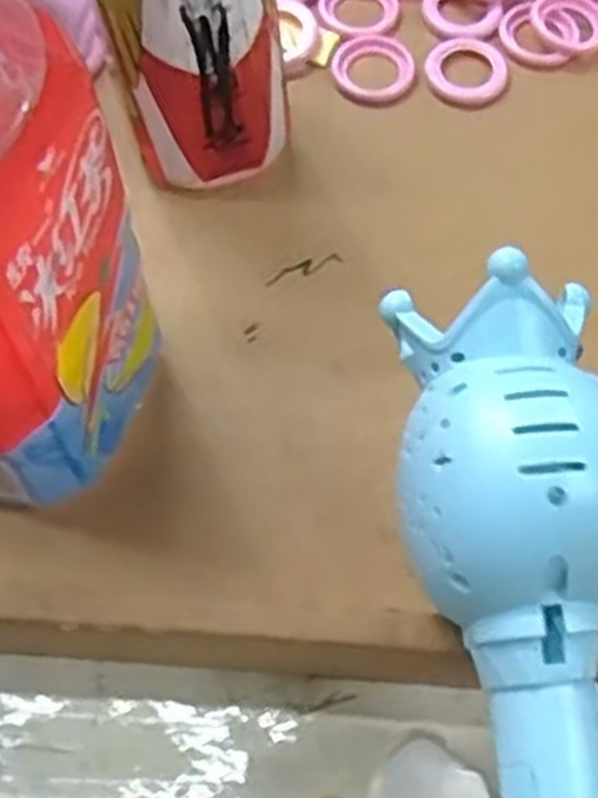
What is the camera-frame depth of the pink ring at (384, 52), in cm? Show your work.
Edge pixels: (329, 70), (415, 70)
True size parallel to the image plane ~ 3.9 cm
Size in the image = 415 - 329 = 86 px
Focal length ~ 1040 px
Depth = focal length * true size / size in the image = 1040 * 3.9 / 86 = 47.2 cm
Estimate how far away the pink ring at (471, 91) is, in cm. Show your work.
Edge pixels: (423, 70), (508, 70)
True size parallel to the image plane ~ 3.9 cm
Size in the image = 508 - 423 = 85 px
Depth = focal length * true size / size in the image = 1040 * 3.9 / 85 = 47.7 cm
